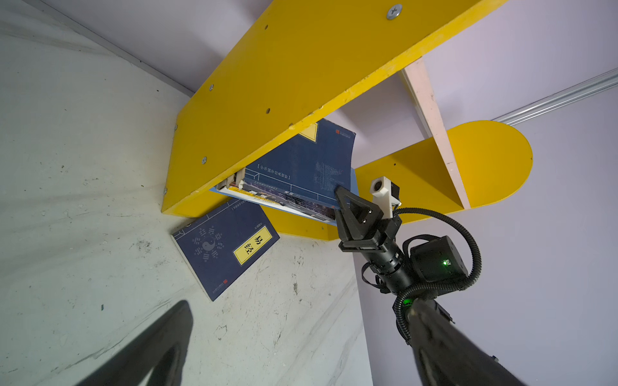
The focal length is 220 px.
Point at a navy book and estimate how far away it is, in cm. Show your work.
Location: (226, 240)
Opposite edges: (191, 268), (268, 220)
Size in pixels = sqrt((268 - 191)**2 + (268 - 220)**2) = 91 px
Real size ~ 18.1 cm
Depth = focal length * real size / size in pixels = 220 * 18.1 / 91 = 43.8 cm
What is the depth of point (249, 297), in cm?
45.3
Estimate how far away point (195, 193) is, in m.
0.308
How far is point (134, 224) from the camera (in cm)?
33.5
